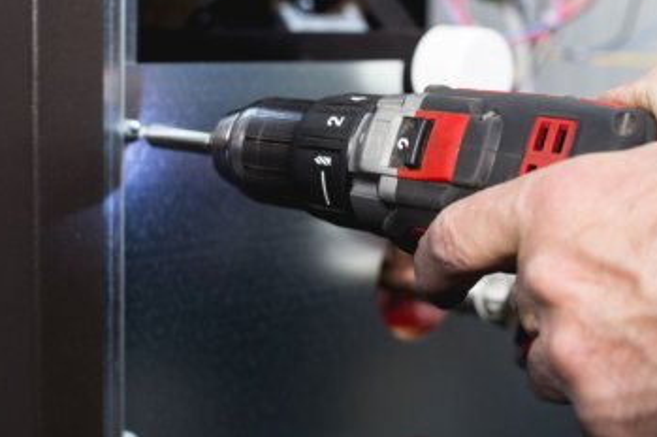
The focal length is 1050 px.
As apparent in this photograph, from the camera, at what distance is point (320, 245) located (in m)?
0.60

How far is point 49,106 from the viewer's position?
1.45 feet

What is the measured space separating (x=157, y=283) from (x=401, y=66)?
0.21m

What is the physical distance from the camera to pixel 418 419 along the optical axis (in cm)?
67

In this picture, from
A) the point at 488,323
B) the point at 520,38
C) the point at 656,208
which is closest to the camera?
the point at 656,208

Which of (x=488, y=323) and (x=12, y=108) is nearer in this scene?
(x=12, y=108)

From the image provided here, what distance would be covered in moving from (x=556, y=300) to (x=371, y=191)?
0.33ft

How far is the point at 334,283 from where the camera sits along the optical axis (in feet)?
2.01

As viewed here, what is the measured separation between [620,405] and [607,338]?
23 mm

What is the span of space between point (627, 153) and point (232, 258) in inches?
10.0

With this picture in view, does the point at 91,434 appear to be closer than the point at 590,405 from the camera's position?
No

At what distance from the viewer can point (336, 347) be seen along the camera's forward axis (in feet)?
2.03

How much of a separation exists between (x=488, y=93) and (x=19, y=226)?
0.20 meters

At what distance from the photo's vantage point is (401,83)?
0.64 m

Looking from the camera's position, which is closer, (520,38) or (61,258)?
(61,258)

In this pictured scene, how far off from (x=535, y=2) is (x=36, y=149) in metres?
0.82

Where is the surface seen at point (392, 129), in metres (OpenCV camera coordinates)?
(0.03, -0.04, 0.43)

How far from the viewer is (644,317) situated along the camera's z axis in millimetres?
346

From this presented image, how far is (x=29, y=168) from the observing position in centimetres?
44

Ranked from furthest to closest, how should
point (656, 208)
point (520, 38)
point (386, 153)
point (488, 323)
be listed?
point (520, 38), point (488, 323), point (386, 153), point (656, 208)

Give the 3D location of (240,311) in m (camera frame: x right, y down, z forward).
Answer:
(-0.05, 0.05, 0.57)

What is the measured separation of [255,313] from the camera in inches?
22.6

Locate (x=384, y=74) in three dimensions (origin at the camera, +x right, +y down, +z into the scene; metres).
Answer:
(0.03, -0.09, 0.63)
